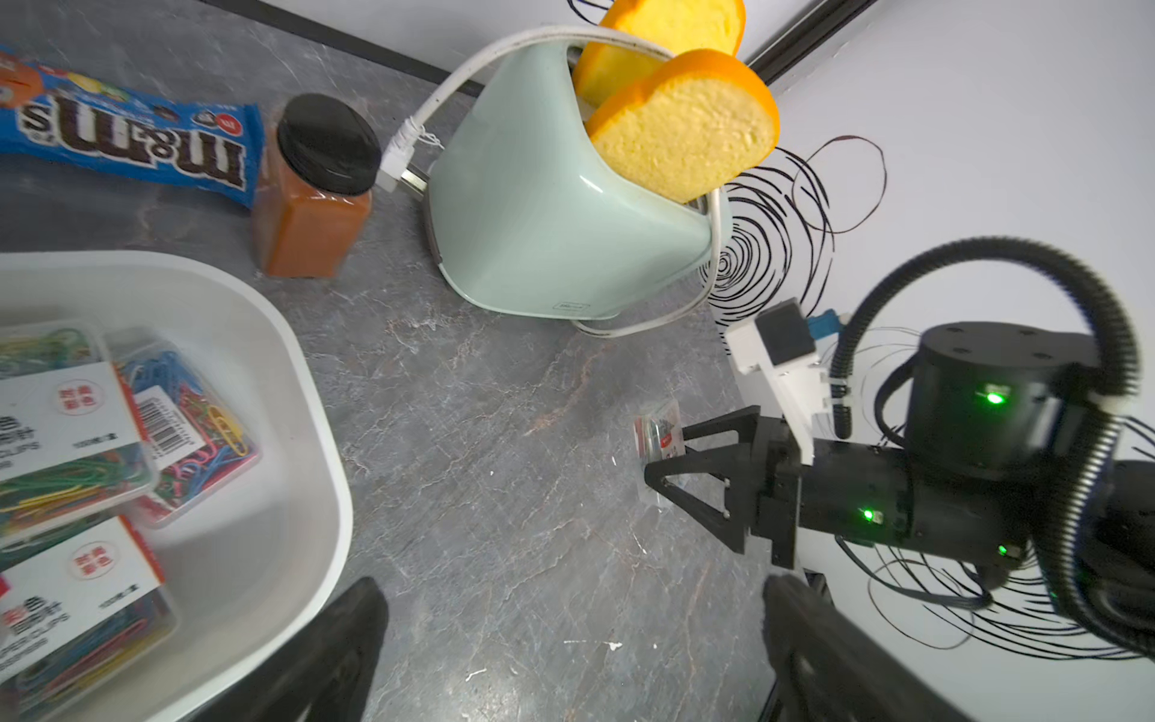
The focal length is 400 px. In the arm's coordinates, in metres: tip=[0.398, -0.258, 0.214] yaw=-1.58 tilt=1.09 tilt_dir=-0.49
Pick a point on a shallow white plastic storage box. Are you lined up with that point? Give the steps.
Shallow white plastic storage box: pixel (313, 401)
Going straight down, the gripper lands at: (343, 577)
Gap right in the image: about -0.046 m
Gap up in the image: about 0.072 m
Image right, in the arm's axes = (cos(yaw), sin(yaw)) = (cos(-1.58), sin(-1.58)) = (-0.009, -1.000)
Image up, in the arm's axes = (-sin(yaw), cos(yaw)) = (1.000, -0.009)
Move = gap right * image right + gap up * image up = -0.046 * (-0.009, -1.000) + 0.072 * (1.000, -0.009) = (0.072, 0.045) m
Goal = tip + move = (0.398, -0.258) + (0.072, 0.045) = (0.470, -0.213) m
Length of the move = sqrt(0.072^2 + 0.045^2) = 0.085 m
Lined up (within 0.02 m)? 0.085 >= 0.02, so no
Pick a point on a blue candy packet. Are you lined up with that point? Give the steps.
Blue candy packet: pixel (125, 131)
Going straight down, the gripper lands at: (343, 577)
Gap right in the image: about -0.152 m
Gap up in the image: about 0.196 m
Image right, in the arm's axes = (cos(yaw), sin(yaw)) = (cos(-1.58), sin(-1.58)) = (-0.009, -1.000)
Image up, in the arm's axes = (-sin(yaw), cos(yaw)) = (1.000, -0.009)
Move = gap right * image right + gap up * image up = -0.152 * (-0.009, -1.000) + 0.196 * (1.000, -0.009) = (0.197, 0.150) m
Goal = tip + move = (0.398, -0.258) + (0.197, 0.150) = (0.595, -0.108) m
Length of the move = sqrt(0.197^2 + 0.150^2) = 0.248 m
Lined up (within 0.02 m)? 0.248 >= 0.02, so no
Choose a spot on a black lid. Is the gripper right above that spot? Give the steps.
Black lid: pixel (328, 141)
Going straight down, the gripper lands at: (343, 577)
Gap right in the image: about -0.072 m
Gap up in the image: about 0.175 m
Image right, in the arm's axes = (cos(yaw), sin(yaw)) = (cos(-1.58), sin(-1.58)) = (-0.009, -1.000)
Image up, in the arm's axes = (-sin(yaw), cos(yaw)) = (1.000, -0.009)
Move = gap right * image right + gap up * image up = -0.072 * (-0.009, -1.000) + 0.175 * (1.000, -0.009) = (0.176, 0.070) m
Goal = tip + move = (0.398, -0.258) + (0.176, 0.070) = (0.574, -0.188) m
Length of the move = sqrt(0.176^2 + 0.070^2) = 0.189 m
Lined up (within 0.02 m)? 0.189 >= 0.02, so no
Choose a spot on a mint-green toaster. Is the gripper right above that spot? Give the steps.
Mint-green toaster: pixel (549, 206)
Going straight down, the gripper lands at: (343, 577)
Gap right in the image: about 0.042 m
Gap up in the image: about 0.193 m
Image right, in the arm's axes = (cos(yaw), sin(yaw)) = (cos(-1.58), sin(-1.58)) = (-0.009, -1.000)
Image up, in the arm's axes = (-sin(yaw), cos(yaw)) = (1.000, -0.009)
Move = gap right * image right + gap up * image up = 0.042 * (-0.009, -1.000) + 0.193 * (1.000, -0.009) = (0.193, -0.044) m
Goal = tip + move = (0.398, -0.258) + (0.193, -0.044) = (0.591, -0.302) m
Length of the move = sqrt(0.193^2 + (-0.044)^2) = 0.198 m
Lined up (within 0.02 m)? 0.198 >= 0.02, so no
